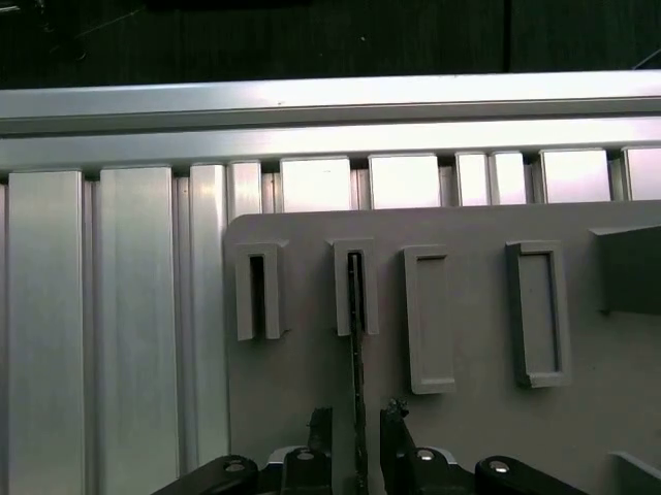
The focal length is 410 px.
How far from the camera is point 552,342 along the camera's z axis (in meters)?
0.164

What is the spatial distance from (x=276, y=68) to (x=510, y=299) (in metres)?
1.007

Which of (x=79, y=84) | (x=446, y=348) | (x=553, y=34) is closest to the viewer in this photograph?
(x=446, y=348)

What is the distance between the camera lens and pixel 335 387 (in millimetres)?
171

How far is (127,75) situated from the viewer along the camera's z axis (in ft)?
3.325

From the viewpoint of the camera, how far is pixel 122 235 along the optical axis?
17.7 cm

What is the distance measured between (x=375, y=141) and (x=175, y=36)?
105.8 centimetres

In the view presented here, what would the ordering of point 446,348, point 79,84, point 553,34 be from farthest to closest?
point 553,34, point 79,84, point 446,348

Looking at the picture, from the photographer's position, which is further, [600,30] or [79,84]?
[600,30]

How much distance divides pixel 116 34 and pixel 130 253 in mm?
1102

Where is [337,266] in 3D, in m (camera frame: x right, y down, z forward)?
(0.003, 0.005, 0.152)

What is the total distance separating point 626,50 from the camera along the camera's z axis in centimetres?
108.6

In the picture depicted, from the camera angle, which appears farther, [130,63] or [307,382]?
[130,63]

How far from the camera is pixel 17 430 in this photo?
0.171m

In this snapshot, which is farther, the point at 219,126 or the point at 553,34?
the point at 553,34

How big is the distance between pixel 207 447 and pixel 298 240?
0.096 metres

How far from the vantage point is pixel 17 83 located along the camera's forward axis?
1008mm

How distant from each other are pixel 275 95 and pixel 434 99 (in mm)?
72

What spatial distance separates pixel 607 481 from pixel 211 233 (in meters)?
0.199

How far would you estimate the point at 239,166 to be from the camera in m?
0.181

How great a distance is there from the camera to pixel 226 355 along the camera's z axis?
0.571 feet

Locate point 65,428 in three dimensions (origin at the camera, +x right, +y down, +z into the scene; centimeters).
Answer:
(-11.2, 7.5, 17.2)

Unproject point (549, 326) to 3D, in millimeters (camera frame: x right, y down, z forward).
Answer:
(90, 30, 165)
